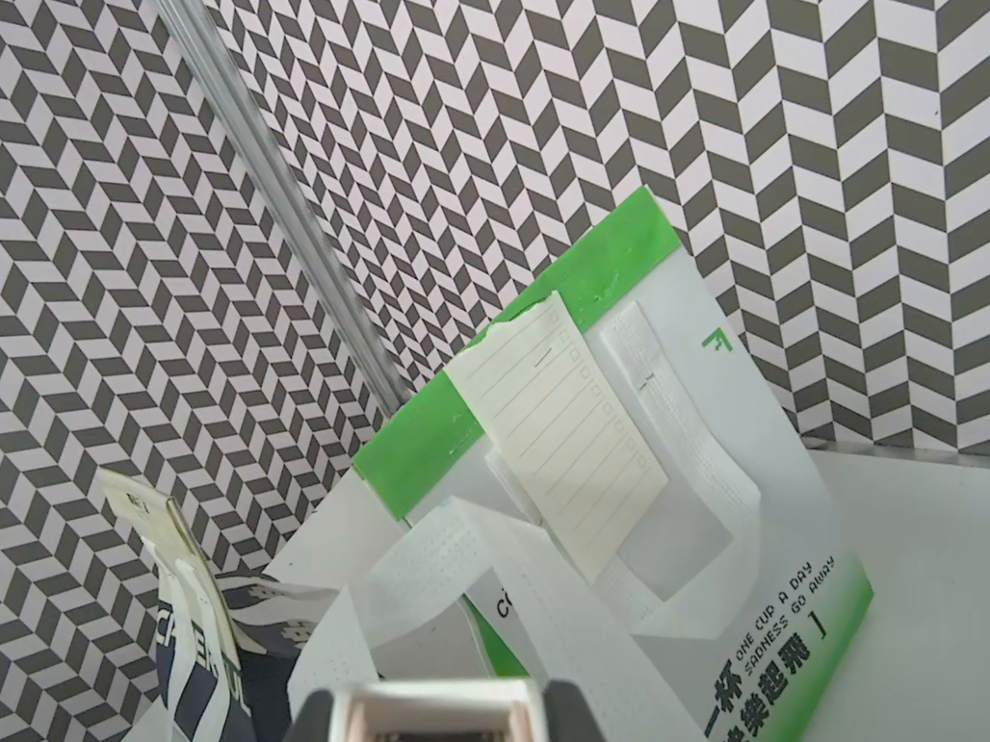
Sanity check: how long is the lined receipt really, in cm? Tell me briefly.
It's 11.3 cm long.
